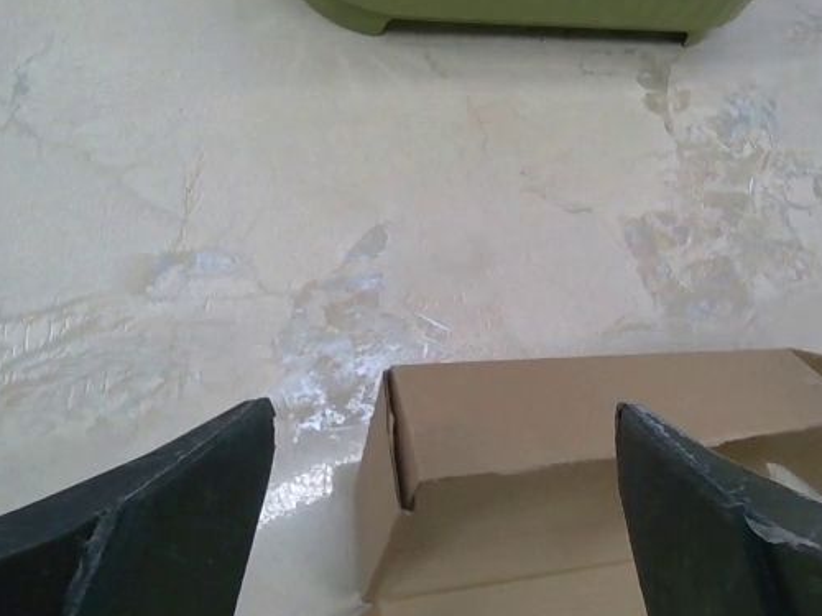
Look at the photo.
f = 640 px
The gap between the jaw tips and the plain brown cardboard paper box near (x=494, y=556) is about 13.3 centimeters.
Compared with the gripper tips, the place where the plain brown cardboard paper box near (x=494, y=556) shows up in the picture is lower.
